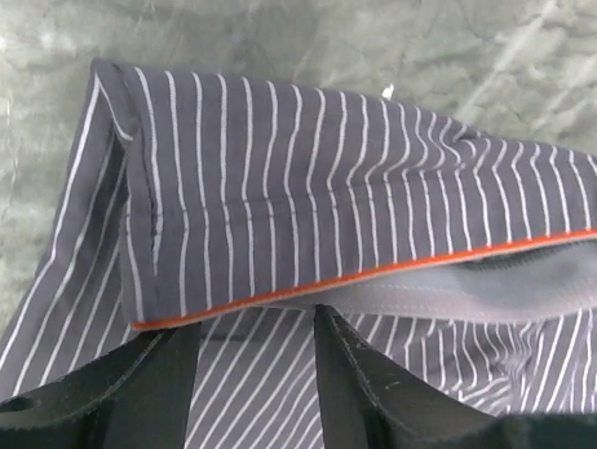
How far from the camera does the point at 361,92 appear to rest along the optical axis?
141 mm

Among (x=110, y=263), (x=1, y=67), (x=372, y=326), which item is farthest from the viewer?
(x=372, y=326)

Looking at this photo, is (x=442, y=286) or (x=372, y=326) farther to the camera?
(x=372, y=326)

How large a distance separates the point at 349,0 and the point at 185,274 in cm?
7.9

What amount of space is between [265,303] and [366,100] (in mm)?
62

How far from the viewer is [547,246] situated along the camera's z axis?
0.17m

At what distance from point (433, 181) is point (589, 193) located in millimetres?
51

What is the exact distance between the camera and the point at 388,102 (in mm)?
144

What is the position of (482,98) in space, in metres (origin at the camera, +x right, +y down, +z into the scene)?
(0.056, -0.038, 0.158)

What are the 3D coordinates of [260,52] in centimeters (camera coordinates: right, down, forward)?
(-0.9, -4.2, 12.6)

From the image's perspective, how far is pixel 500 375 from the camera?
0.707ft

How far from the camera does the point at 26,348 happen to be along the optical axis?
131 mm

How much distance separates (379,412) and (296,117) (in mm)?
80

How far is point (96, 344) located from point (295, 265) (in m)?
0.06

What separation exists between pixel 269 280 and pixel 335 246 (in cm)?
2.1

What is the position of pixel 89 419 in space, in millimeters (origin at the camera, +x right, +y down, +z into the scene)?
(-27, 26, 64)

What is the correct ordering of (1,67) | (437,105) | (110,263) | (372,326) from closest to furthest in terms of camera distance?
(1,67)
(110,263)
(437,105)
(372,326)

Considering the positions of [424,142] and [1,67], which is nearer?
[1,67]

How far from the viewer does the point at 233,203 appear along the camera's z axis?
12.8 centimetres

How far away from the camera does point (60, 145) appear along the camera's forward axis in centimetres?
11.8

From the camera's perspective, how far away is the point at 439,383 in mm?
203

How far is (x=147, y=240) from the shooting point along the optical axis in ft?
0.40
